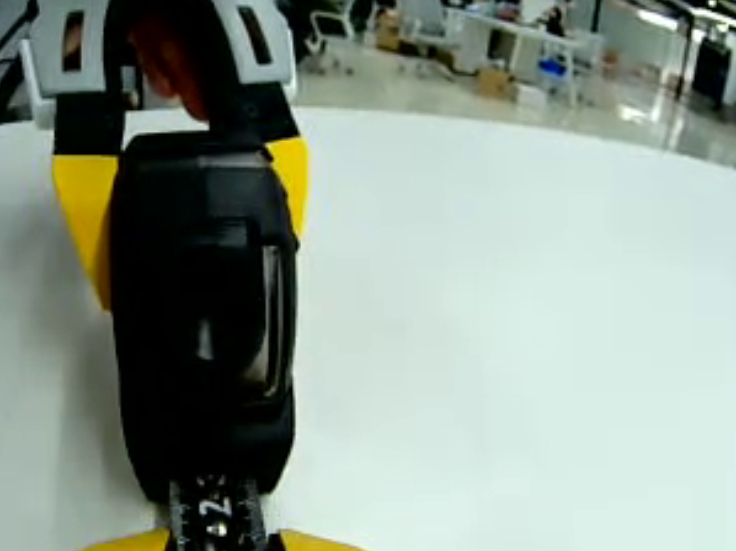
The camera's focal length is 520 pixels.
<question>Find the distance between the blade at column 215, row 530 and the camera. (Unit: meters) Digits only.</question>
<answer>0.108</answer>
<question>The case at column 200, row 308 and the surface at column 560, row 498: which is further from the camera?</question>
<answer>surface at column 560, row 498</answer>
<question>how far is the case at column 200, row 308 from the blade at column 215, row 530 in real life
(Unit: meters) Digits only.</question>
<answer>0.053</answer>
